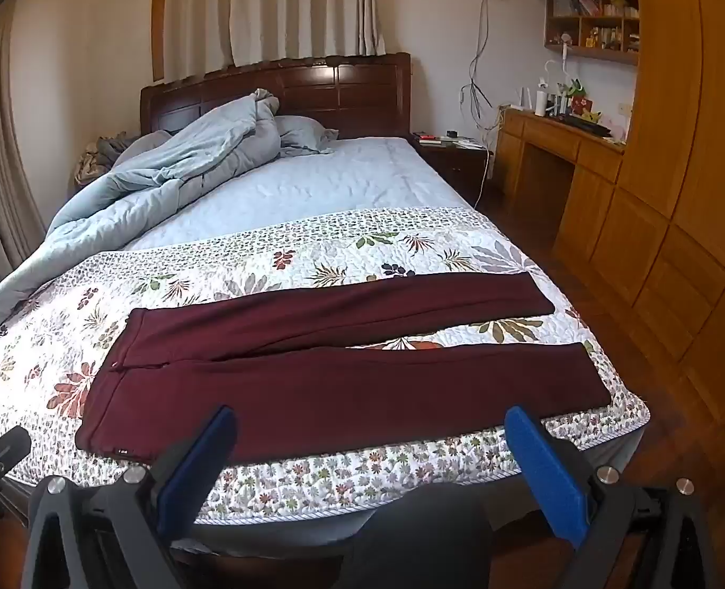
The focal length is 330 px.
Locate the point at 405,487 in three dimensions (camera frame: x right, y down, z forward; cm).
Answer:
(4.7, 21.4, 31.5)

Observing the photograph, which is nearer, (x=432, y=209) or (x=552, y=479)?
(x=552, y=479)

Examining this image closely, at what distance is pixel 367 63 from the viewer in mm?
1712

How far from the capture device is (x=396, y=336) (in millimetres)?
478

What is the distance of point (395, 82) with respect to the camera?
1.798 metres

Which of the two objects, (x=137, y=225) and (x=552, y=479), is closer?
(x=552, y=479)

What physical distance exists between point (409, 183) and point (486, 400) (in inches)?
36.24

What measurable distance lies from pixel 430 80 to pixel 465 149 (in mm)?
595

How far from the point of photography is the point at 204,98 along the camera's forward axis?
1.666 meters

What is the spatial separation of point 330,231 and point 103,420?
632 mm

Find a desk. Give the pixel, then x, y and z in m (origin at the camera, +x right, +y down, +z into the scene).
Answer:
(555, 134), at (1.105, -0.960, 1.492)

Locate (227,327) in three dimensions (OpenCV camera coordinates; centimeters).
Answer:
(-22.4, 5.1, 50.6)

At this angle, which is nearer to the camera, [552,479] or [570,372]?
[552,479]

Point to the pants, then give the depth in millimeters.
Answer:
(349,383), 412 millimeters

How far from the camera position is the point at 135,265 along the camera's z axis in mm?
731

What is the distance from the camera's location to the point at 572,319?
0.502 meters

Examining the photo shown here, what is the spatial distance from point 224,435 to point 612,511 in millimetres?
122

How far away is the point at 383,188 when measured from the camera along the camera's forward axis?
106.1cm

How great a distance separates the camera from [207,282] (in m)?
0.651
